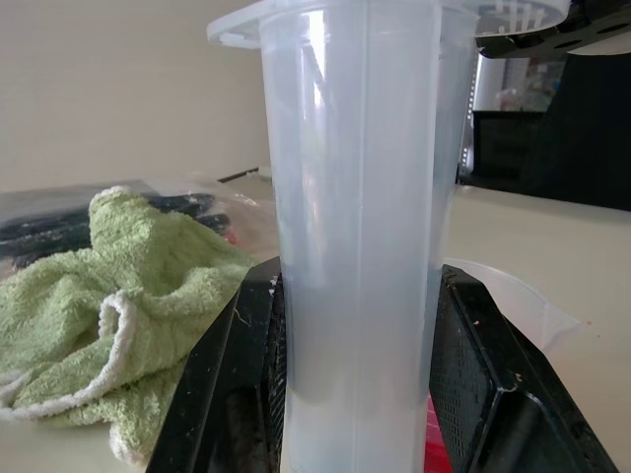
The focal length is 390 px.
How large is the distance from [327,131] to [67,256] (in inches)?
12.16

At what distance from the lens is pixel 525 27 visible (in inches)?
2.79

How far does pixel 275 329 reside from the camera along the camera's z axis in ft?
0.240

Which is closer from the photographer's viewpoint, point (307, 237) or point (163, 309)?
point (307, 237)

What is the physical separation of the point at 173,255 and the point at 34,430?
5.67 inches

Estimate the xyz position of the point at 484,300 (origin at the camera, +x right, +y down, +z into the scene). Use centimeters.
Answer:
(3.2, 1.2, 7.3)

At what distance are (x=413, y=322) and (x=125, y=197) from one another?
0.999 feet

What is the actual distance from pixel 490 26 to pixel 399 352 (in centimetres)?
6.2

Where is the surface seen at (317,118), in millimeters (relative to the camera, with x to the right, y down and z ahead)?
(0, -20, 64)

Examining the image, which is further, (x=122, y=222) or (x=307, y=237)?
(x=122, y=222)

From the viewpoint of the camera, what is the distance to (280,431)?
77 mm

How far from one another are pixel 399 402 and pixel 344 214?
0.042 meters

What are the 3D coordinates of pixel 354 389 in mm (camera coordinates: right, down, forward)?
(8, 30, 79)

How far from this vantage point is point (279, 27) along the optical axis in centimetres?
6.4

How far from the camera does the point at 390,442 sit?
0.272 ft

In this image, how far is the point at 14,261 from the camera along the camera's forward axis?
1.046 ft

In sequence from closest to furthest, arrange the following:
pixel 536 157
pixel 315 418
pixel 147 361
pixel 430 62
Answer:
pixel 430 62 → pixel 315 418 → pixel 147 361 → pixel 536 157

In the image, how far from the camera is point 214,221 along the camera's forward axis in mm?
395

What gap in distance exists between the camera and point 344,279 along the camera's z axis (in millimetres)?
70

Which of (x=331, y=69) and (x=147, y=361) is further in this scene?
(x=147, y=361)

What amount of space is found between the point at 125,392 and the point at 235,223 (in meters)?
0.223

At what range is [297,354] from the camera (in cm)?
8.2

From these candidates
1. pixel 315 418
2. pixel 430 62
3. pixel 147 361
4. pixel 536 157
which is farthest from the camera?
pixel 536 157
